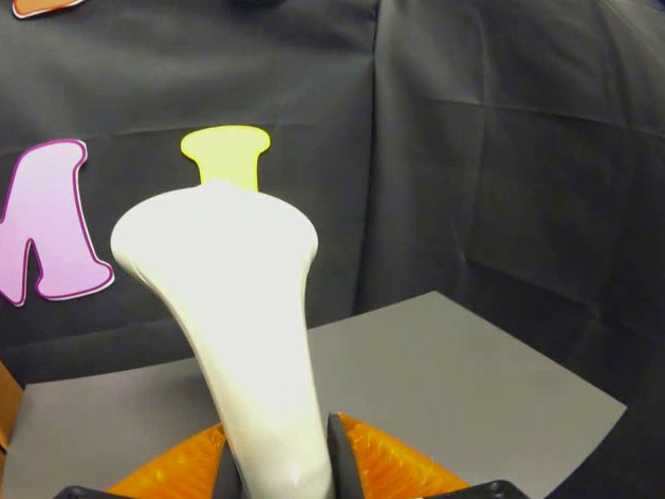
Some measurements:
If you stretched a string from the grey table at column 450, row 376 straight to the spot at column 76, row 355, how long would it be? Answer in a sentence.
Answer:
distance from the grey table at column 450, row 376 to the spot at column 76, row 355 is roughly 69.8 centimetres
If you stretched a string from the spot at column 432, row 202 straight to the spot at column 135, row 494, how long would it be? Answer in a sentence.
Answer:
distance from the spot at column 432, row 202 to the spot at column 135, row 494 is roughly 88.0 centimetres
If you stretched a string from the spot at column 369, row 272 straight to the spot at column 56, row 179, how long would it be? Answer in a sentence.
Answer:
distance from the spot at column 369, row 272 to the spot at column 56, row 179 is roughly 84.4 centimetres
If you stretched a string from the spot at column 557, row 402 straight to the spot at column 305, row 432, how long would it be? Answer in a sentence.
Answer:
distance from the spot at column 557, row 402 to the spot at column 305, row 432 is roughly 28.7 centimetres
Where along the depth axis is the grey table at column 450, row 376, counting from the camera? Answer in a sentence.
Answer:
Measured from the camera, the grey table at column 450, row 376 is 29.8 centimetres away.
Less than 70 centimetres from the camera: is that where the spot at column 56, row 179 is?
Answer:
Yes.
